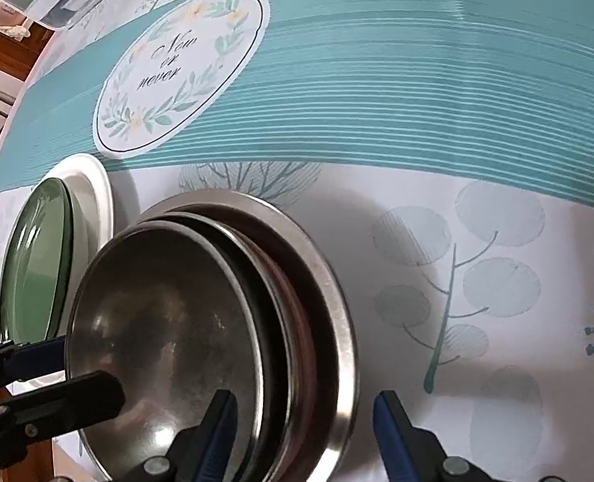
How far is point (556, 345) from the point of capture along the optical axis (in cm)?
11.8

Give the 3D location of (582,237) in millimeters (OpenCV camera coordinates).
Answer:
(132, -9, 124)

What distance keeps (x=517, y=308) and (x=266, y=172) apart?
149 millimetres

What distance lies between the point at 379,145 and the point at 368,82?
0.046 m

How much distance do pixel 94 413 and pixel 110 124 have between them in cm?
27.8

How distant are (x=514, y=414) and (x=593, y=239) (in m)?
0.091

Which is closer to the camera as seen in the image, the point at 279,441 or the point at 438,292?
the point at 279,441

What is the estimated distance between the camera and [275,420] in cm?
9.3

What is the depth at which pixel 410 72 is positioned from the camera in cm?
18.0

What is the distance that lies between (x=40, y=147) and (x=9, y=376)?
0.365 m

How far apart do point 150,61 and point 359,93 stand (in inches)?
8.94

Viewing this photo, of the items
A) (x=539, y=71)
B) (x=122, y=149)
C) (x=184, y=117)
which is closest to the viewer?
(x=539, y=71)

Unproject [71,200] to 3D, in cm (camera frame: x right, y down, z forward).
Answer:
(-17.0, -3.9, 22.6)

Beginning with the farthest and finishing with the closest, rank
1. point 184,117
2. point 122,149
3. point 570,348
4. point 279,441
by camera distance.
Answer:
point 122,149 → point 184,117 → point 570,348 → point 279,441

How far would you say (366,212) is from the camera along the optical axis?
0.169 metres

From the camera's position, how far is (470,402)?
0.127 m

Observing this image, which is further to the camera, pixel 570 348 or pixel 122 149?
pixel 122 149

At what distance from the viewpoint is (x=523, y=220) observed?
13.8cm

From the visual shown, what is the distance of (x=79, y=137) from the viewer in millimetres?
315

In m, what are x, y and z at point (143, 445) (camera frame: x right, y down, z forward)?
(-0.069, 0.086, 0.123)

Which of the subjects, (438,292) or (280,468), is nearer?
(280,468)

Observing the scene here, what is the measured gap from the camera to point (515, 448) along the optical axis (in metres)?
0.112

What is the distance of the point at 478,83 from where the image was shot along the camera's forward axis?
0.163 metres
